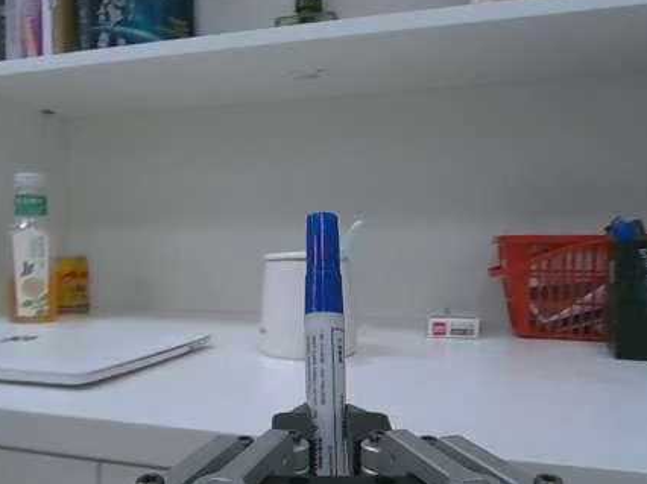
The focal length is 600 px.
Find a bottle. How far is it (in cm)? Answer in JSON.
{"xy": [34, 292], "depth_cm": 77.5}
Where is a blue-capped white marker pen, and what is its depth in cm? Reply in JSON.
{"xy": [324, 276], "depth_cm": 21.9}
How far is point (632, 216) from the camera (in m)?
0.750
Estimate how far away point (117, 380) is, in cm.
43.3
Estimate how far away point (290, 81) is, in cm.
77.2
